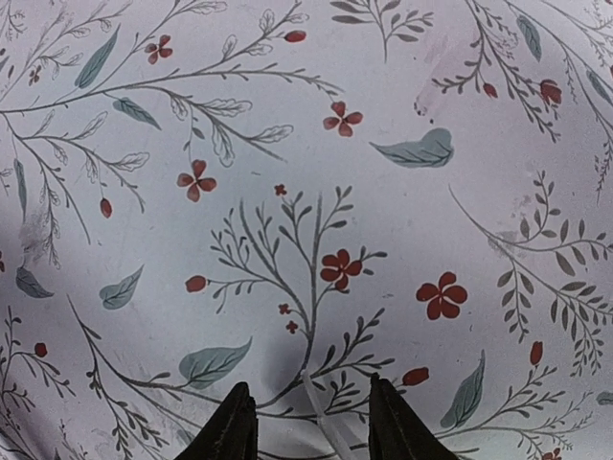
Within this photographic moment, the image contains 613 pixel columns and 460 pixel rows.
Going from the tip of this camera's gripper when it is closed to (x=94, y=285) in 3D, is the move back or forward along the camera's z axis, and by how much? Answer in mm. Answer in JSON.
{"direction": "forward", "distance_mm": 19}

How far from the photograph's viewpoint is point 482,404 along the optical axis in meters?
0.098

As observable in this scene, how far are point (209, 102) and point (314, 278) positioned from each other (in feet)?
0.240

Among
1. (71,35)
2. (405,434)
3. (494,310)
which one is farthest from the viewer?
(71,35)

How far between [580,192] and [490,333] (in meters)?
0.067

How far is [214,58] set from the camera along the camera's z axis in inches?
4.35

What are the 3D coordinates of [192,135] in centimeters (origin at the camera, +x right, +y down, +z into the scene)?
(-4.2, -3.3, 11.0)

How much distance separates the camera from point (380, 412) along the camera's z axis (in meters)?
0.083

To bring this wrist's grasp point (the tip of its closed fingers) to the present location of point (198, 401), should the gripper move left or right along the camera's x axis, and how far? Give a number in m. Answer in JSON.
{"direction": "left", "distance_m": 0.043}

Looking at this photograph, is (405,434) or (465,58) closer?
(405,434)

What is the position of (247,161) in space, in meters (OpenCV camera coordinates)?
(-0.020, -0.023, 0.108)

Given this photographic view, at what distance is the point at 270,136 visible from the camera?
10.8cm

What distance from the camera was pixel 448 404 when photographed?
99 mm

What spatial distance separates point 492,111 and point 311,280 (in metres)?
0.089

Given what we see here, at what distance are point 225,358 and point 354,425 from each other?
0.172 feet

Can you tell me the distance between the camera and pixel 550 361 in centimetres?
9.6

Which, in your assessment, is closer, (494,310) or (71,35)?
(494,310)

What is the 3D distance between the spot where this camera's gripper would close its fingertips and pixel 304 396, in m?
0.013

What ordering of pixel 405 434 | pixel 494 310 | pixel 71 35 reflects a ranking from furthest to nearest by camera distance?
1. pixel 71 35
2. pixel 494 310
3. pixel 405 434

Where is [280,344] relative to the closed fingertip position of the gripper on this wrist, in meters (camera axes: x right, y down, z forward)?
(-0.011, -0.013, 0.012)

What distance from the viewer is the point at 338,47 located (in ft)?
0.349

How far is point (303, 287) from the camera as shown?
4.14 inches

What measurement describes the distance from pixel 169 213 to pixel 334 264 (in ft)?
0.200

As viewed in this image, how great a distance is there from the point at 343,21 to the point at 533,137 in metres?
0.084

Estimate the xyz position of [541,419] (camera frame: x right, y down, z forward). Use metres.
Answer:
(0.096, 0.079, 0.095)

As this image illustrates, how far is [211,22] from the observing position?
0.365 feet

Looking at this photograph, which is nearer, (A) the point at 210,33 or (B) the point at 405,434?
(B) the point at 405,434
